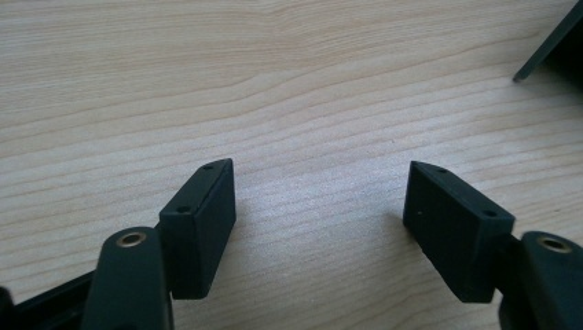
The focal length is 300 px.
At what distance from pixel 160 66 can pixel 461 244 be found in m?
0.147

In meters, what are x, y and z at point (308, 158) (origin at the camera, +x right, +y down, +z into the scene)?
(0.007, -0.003, 0.123)

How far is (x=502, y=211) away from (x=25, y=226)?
0.150 metres

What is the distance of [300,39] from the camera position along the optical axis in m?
0.158

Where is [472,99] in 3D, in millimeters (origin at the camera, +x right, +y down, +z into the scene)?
(85, -31, 140)

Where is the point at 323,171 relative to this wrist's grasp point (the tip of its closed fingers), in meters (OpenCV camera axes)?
(0.003, -0.005, 0.007)

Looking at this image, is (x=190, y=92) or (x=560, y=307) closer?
(x=560, y=307)

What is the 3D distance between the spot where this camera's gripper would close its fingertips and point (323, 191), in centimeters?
0.5

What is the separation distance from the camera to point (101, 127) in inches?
5.09

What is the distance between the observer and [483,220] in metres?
0.063

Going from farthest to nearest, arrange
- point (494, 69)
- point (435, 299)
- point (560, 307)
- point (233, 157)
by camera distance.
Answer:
point (494, 69) → point (233, 157) → point (435, 299) → point (560, 307)

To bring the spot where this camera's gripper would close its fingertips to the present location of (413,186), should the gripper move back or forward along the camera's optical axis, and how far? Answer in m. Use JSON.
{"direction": "back", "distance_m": 0.025}

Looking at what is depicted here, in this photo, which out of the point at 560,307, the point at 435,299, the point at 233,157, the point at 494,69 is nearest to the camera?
the point at 560,307

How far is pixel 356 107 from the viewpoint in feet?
0.447

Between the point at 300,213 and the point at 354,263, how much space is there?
0.084 feet

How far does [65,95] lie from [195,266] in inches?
4.83

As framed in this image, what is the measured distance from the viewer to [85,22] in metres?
0.163

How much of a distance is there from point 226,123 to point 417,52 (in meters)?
0.105

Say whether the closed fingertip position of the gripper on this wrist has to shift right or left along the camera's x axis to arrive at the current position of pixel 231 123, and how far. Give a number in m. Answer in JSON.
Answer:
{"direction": "left", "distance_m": 0.036}

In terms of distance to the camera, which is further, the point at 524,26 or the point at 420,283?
the point at 524,26

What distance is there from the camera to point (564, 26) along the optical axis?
0.116 m

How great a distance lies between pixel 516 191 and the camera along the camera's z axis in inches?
4.59

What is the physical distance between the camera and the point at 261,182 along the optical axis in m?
0.117

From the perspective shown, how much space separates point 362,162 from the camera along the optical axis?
122 mm

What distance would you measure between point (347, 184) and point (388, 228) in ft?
0.073

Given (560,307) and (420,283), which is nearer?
(560,307)

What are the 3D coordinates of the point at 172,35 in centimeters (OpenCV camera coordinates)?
(-6.4, -7.0, 15.9)
